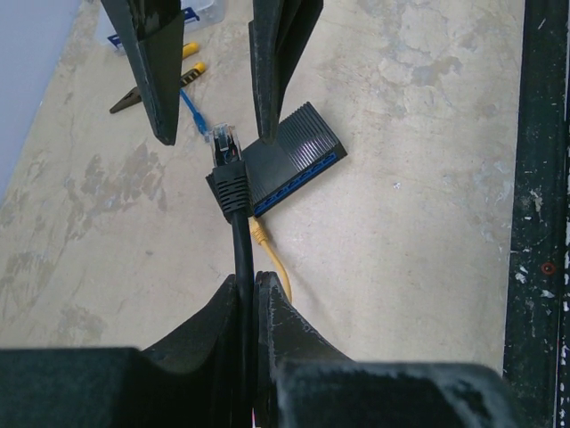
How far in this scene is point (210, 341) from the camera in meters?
0.09

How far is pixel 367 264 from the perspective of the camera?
0.36 metres

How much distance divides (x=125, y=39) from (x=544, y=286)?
1.093ft

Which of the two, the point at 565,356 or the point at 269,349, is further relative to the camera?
the point at 565,356

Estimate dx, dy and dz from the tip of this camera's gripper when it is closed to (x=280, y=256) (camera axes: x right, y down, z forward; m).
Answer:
(0.007, 0.017, 0.242)

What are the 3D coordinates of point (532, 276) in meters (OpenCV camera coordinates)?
(0.198, 0.050, 0.309)

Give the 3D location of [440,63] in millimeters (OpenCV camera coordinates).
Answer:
(158, -153, 393)

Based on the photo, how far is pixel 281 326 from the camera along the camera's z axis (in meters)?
0.10

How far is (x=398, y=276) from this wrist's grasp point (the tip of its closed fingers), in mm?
227

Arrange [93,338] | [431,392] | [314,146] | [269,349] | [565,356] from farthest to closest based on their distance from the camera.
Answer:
[93,338]
[314,146]
[565,356]
[269,349]
[431,392]

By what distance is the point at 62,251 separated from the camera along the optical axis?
506 mm

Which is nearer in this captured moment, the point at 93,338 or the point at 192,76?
the point at 93,338

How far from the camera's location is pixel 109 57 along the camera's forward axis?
60.6 cm

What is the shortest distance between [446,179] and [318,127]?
0.13 m

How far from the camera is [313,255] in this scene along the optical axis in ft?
1.24

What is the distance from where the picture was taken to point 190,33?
0.55m

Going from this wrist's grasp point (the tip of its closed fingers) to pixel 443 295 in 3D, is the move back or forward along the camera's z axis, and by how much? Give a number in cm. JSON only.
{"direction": "forward", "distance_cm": 17.7}

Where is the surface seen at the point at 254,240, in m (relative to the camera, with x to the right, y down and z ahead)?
(-0.033, 0.028, 0.405)

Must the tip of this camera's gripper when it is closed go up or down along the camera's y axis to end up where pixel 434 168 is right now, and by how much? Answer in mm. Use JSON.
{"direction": "up", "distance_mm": 68}

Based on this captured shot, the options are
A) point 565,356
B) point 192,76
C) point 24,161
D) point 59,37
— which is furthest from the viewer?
point 59,37

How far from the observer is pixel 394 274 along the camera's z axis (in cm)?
34.4

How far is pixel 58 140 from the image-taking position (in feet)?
1.93

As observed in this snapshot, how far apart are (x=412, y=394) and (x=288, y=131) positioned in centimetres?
38.4

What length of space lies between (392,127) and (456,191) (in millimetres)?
92

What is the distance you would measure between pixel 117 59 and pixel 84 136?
0.14m

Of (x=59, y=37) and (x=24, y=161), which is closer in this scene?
(x=24, y=161)

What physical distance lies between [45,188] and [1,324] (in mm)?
199
